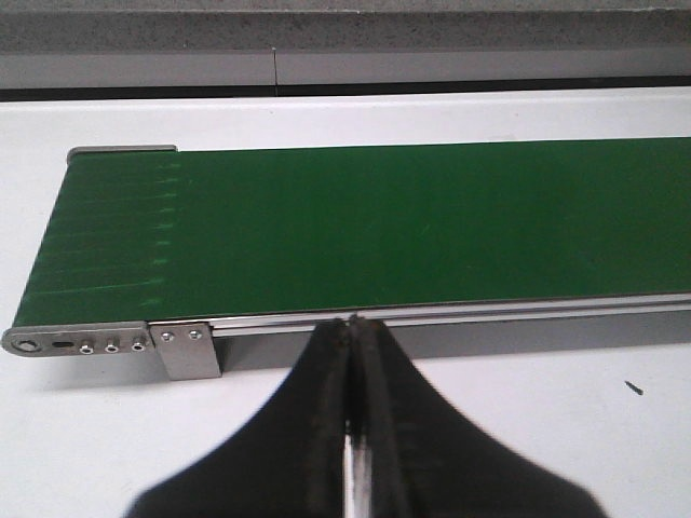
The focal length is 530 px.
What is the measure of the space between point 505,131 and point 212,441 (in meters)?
0.415

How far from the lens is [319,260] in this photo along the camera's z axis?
0.352m

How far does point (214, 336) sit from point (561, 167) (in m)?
0.297

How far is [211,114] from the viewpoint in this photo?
1.779ft

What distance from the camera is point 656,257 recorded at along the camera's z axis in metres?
0.372

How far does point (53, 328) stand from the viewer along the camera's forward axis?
0.308 meters

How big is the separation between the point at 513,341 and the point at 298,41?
35.2 centimetres

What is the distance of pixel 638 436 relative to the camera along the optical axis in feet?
1.180

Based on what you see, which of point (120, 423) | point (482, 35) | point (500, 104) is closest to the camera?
point (120, 423)

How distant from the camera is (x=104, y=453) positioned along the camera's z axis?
332 mm

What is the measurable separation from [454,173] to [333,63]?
0.221 m

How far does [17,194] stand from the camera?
45.4 cm

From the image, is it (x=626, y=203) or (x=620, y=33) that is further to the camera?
(x=620, y=33)

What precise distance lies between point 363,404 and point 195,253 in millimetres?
275

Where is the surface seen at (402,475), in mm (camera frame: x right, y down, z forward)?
(7, 29, 64)

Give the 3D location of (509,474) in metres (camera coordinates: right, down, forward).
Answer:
(0.019, 0.029, 0.064)

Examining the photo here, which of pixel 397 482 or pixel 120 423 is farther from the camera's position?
pixel 120 423

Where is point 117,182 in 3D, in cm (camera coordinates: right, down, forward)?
(-16.6, -3.8, 38.7)

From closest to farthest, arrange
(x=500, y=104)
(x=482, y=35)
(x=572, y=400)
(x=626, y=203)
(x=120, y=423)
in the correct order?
1. (x=120, y=423)
2. (x=572, y=400)
3. (x=626, y=203)
4. (x=482, y=35)
5. (x=500, y=104)

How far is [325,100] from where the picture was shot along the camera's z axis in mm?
575

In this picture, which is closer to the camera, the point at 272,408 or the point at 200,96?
the point at 272,408

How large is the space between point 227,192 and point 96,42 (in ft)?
0.825

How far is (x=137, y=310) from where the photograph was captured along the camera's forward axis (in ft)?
1.046
